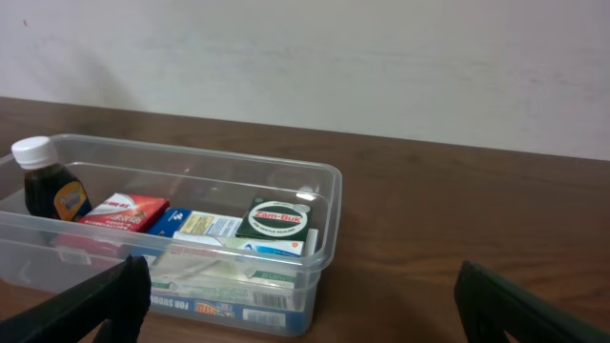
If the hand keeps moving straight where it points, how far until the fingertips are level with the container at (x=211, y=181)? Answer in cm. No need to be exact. 23 cm
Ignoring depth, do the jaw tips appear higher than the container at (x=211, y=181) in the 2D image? no
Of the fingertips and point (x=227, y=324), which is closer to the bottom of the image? point (x=227, y=324)
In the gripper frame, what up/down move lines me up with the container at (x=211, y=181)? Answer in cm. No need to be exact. 8 cm down
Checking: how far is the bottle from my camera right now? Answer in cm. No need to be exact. 30 cm
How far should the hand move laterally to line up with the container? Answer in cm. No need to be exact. 10 cm left
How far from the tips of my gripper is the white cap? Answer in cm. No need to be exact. 32 cm
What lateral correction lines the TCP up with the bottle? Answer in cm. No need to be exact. 25 cm left
